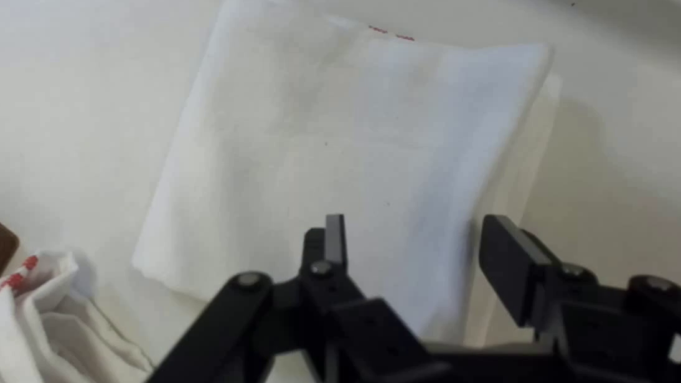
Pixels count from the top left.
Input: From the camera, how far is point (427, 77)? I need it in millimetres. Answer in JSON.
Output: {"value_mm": 212}
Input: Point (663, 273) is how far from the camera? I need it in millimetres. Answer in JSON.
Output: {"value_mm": 207}
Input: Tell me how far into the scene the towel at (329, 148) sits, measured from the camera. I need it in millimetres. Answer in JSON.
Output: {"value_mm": 218}
